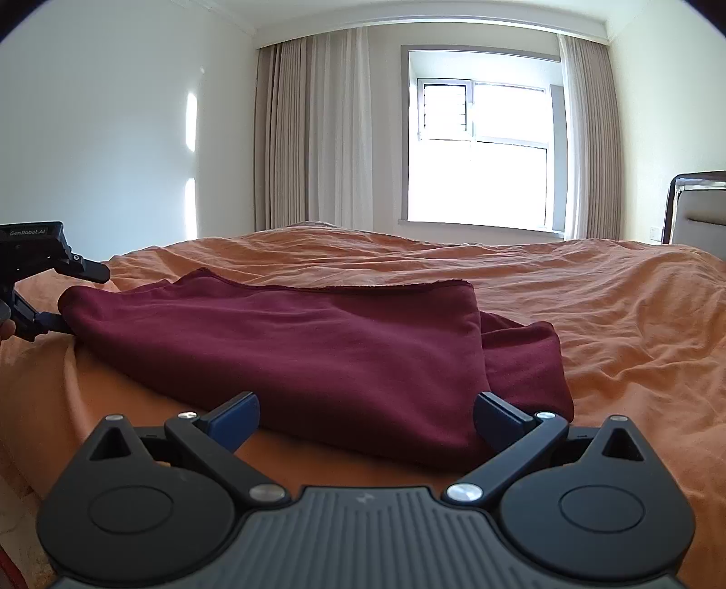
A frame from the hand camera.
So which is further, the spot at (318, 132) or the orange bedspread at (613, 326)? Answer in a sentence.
Between the spot at (318, 132) and the orange bedspread at (613, 326), the object deeper in the scene is the spot at (318, 132).
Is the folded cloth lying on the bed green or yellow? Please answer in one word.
Maroon
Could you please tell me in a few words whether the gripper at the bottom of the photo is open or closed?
It is open
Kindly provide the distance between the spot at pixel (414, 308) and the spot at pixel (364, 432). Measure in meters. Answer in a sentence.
The spot at pixel (364, 432) lies at a distance from the spot at pixel (414, 308) of about 0.198 m.
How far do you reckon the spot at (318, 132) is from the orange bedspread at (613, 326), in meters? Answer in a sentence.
Going straight from the spot at (318, 132) to the orange bedspread at (613, 326) covers 2.902 m.
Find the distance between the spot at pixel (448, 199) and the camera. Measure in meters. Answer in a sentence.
The photo places the spot at pixel (448, 199) at a depth of 3.164 m.
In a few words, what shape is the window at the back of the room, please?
Rectangular
